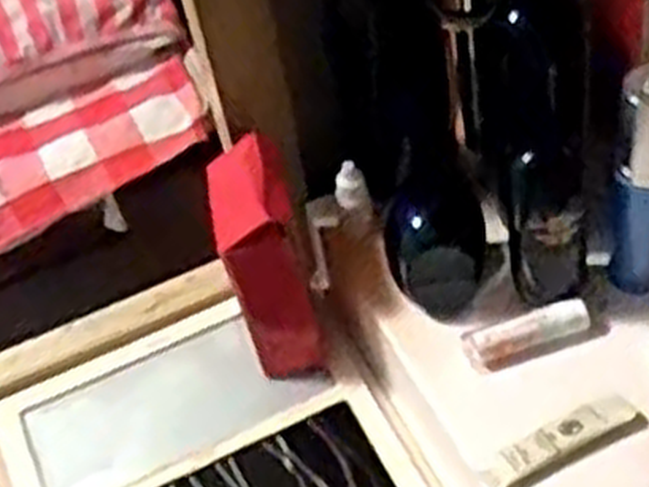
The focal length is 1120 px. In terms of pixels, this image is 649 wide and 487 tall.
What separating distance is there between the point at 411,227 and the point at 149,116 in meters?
0.716

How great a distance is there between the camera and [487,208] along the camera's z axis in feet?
2.244

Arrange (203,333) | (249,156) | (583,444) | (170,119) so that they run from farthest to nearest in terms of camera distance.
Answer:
(170,119) > (203,333) > (249,156) > (583,444)

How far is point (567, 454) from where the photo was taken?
0.567 m

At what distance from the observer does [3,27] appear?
1311 mm

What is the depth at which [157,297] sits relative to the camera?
75.6 cm

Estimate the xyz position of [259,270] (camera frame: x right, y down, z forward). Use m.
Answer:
(-0.036, 0.015, 0.638)

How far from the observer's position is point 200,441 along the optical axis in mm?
684

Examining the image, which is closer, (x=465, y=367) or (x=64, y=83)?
(x=465, y=367)

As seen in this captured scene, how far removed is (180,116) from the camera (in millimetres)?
1263

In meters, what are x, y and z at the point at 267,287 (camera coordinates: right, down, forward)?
(-0.033, 0.025, 0.649)

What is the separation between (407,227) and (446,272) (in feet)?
0.106

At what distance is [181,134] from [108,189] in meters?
0.102

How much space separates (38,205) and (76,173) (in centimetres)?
5.9

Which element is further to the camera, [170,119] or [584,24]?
[170,119]

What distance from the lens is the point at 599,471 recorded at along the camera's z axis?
1.854ft

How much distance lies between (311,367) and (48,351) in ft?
0.560

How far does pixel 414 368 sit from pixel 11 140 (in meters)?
0.840

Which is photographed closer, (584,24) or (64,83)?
(584,24)

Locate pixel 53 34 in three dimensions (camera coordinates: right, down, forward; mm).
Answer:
(-300, -232, 1278)

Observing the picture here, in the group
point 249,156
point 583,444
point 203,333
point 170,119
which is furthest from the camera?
point 170,119

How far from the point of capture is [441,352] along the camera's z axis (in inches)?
24.33

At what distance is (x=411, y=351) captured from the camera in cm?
62.8
